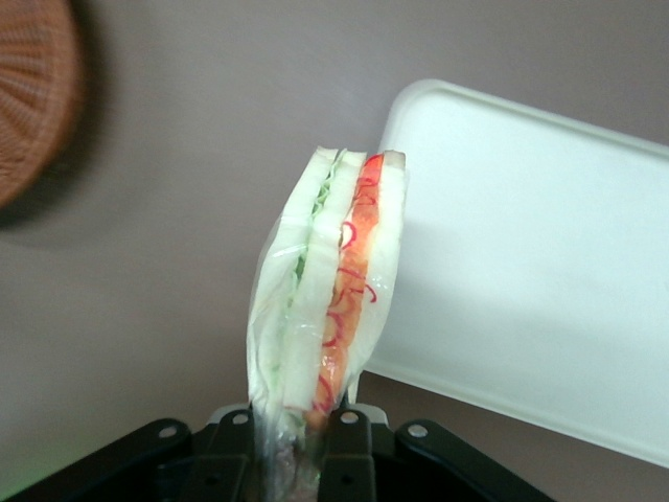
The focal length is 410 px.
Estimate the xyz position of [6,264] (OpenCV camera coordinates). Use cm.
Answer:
(-33.8, 0.8, 41.2)

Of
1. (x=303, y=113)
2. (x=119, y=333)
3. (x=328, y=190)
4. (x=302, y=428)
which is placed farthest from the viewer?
(x=119, y=333)

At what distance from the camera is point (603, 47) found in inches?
12.90

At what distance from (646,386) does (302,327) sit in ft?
1.267

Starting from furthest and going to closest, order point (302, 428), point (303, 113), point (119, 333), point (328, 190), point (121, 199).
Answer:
point (119, 333) > point (121, 199) > point (303, 113) > point (328, 190) > point (302, 428)

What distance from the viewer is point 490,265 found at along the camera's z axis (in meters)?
0.363

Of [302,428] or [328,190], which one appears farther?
[328,190]

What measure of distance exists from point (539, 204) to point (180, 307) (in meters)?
0.350

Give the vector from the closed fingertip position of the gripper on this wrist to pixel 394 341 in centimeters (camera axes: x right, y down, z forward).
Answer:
(6.6, 2.8, 22.0)

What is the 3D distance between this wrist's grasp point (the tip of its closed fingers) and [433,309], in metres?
0.234

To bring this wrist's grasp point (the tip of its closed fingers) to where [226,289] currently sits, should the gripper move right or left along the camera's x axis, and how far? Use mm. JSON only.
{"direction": "left", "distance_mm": 96}

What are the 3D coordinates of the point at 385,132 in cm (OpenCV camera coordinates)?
(4.2, -10.8, 35.4)

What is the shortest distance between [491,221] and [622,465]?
0.266 meters

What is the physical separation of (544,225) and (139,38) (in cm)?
39.6

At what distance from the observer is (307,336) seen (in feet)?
0.434

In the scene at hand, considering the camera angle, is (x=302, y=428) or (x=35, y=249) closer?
(x=302, y=428)

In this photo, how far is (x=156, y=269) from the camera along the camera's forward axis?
39.8 centimetres

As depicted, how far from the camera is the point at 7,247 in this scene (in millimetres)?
409

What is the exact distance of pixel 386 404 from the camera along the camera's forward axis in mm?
398

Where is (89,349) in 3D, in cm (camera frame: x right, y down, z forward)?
(-25.9, 9.8, 42.1)

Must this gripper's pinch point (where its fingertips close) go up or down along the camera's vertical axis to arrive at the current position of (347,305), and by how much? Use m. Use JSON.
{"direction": "up", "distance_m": 0.035}

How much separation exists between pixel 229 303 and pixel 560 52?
1.201 ft

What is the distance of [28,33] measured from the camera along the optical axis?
1.169ft

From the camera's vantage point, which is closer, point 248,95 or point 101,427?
point 248,95

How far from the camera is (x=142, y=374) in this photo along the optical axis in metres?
0.420

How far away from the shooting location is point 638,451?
377 millimetres

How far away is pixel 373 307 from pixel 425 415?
29.7 cm
